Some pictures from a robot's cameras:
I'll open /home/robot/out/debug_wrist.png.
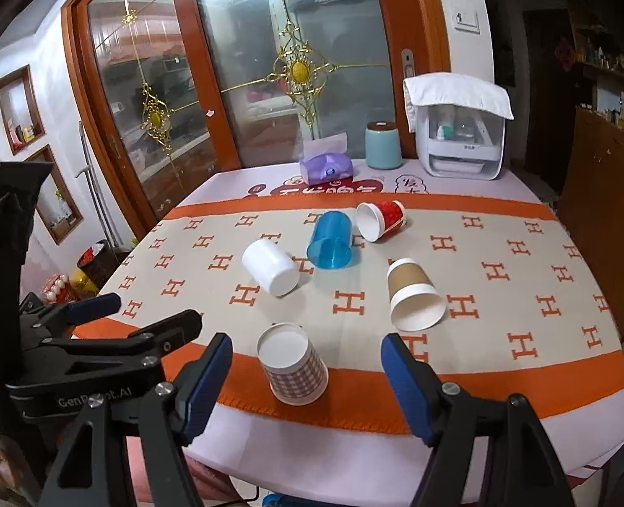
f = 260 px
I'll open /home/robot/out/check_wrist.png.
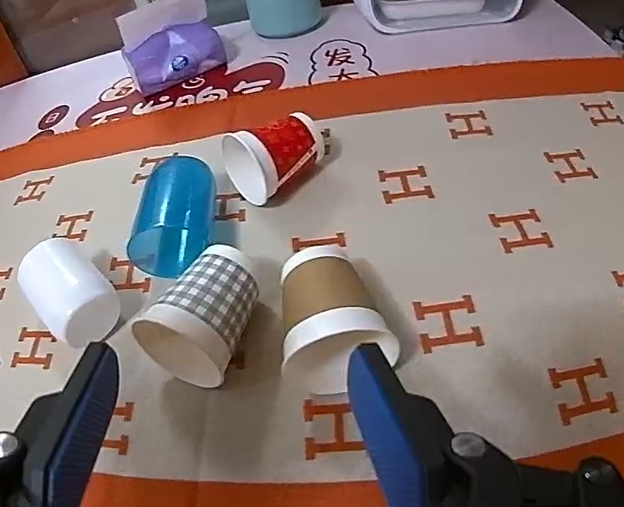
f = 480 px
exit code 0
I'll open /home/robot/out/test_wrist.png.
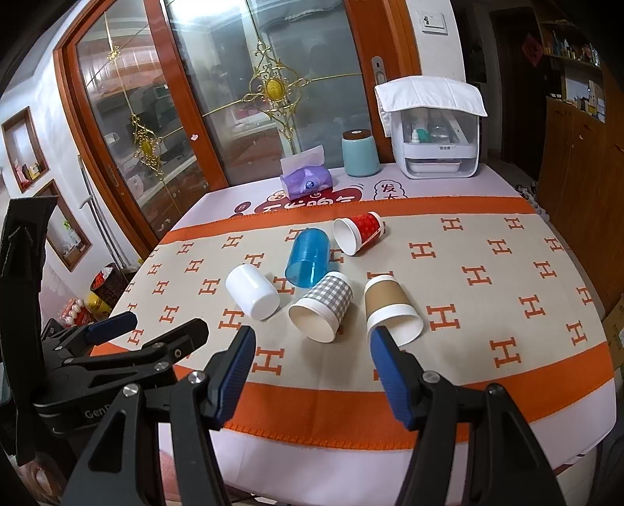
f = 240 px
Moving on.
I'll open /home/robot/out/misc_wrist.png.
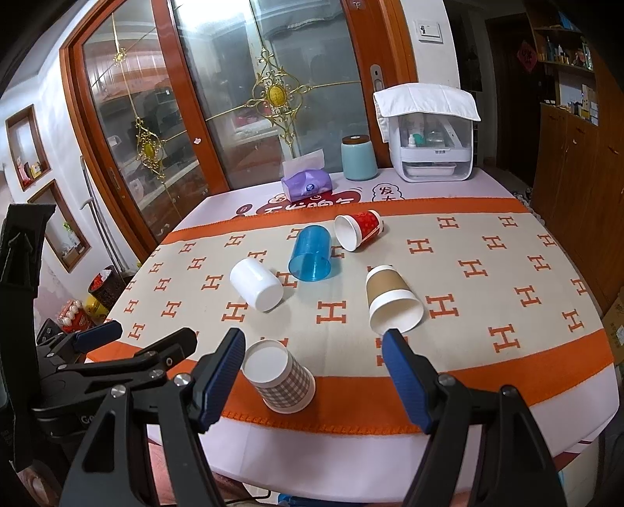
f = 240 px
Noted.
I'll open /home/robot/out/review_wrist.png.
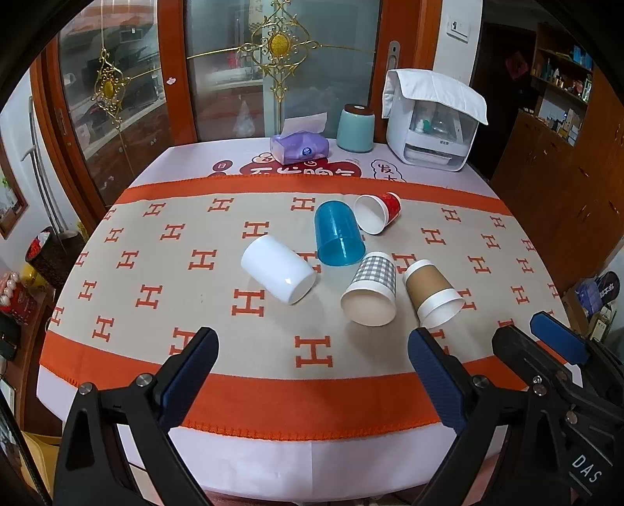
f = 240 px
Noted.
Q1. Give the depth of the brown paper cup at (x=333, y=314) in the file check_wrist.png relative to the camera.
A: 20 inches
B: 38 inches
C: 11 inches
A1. C

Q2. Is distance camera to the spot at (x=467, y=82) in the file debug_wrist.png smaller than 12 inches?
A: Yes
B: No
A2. B

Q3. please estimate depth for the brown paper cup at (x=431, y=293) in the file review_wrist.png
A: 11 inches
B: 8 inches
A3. A

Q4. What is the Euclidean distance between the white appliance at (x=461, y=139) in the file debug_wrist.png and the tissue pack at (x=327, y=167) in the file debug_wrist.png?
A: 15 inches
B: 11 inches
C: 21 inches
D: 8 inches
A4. A

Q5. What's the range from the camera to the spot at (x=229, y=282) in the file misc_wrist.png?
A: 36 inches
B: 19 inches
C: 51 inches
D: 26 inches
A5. B

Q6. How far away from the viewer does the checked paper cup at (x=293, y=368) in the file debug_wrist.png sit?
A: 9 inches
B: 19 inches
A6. A

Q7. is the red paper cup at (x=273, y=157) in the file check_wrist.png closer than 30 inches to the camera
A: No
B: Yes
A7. B

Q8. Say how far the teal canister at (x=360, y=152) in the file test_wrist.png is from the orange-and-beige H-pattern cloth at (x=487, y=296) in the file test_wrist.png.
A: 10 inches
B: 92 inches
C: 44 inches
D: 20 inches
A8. D

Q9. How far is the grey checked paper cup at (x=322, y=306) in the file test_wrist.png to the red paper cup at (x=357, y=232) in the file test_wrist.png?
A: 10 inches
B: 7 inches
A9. B

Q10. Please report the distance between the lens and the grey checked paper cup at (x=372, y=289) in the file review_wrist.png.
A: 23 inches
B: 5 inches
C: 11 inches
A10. C

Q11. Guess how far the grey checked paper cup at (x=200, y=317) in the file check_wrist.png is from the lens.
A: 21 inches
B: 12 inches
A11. B

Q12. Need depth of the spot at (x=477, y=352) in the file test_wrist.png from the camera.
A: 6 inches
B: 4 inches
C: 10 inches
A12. C

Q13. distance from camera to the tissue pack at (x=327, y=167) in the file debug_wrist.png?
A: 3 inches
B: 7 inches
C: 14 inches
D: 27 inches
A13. D

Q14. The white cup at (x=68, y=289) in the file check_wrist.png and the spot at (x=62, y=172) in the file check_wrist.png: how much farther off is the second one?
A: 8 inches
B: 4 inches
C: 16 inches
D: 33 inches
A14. A

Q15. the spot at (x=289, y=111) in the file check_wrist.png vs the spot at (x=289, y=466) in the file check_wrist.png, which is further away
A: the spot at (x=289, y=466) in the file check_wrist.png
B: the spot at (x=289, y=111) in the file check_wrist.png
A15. B

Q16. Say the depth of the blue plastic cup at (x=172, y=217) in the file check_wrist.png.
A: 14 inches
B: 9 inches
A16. A

